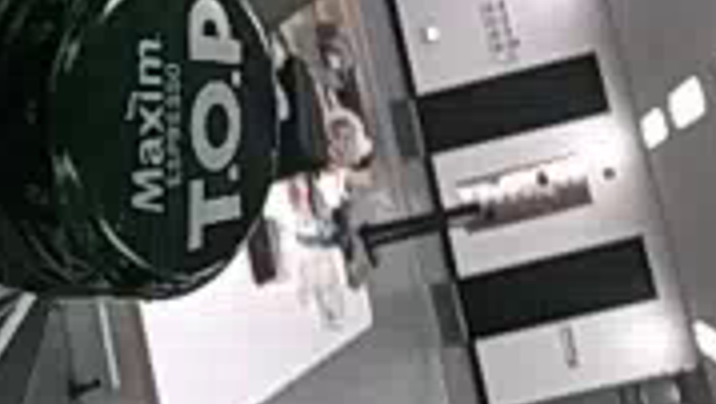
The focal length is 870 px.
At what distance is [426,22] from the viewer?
6.638m

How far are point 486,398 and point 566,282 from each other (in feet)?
3.765

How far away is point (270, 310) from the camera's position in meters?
1.424

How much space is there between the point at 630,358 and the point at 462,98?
8.400 feet

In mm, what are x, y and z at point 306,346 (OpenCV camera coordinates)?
(-85, 247, 1564)

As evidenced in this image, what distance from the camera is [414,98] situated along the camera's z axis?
6716 millimetres

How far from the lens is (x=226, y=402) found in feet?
3.869

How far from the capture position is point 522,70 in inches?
260.68

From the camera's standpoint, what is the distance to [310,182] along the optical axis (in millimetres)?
1778

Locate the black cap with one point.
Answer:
(150, 126)

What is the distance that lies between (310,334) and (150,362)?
60.7 cm

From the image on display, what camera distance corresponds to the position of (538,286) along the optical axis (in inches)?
277.44

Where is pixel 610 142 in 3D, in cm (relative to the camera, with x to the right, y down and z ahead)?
(198.9, -47.0, 666.7)

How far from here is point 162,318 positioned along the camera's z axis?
1.056 m

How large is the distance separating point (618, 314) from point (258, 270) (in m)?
6.108
